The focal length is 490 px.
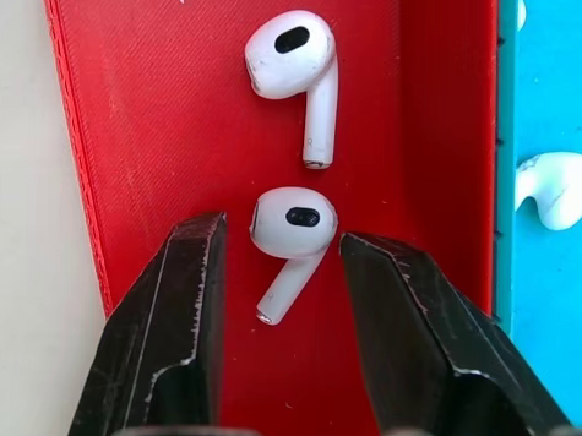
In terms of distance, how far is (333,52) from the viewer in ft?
0.31

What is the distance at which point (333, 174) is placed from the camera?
10.9 cm

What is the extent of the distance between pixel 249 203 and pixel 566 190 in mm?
70

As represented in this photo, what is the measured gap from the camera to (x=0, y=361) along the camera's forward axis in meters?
0.10

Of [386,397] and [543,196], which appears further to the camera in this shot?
[543,196]

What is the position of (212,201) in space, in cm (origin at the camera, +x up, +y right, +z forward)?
(0.4, -1.7, 10.4)

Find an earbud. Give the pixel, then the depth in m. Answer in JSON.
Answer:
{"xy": [288, 234], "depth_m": 0.098}

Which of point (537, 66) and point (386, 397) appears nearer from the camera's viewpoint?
point (386, 397)

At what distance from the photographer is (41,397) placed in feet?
0.36

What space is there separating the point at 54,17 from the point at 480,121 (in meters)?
0.08

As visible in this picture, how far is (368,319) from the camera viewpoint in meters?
0.09

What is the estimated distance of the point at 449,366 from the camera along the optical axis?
62 mm

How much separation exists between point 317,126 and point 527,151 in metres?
0.05

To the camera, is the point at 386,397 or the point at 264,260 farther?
the point at 264,260

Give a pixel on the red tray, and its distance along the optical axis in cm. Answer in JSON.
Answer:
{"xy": [159, 67], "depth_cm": 9.6}

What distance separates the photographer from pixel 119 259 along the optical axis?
0.338 feet

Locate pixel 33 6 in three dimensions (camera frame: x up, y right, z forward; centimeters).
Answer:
(4.2, -5.1, 9.1)

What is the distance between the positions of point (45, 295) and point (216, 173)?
47mm

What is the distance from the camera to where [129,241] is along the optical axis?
0.336 feet
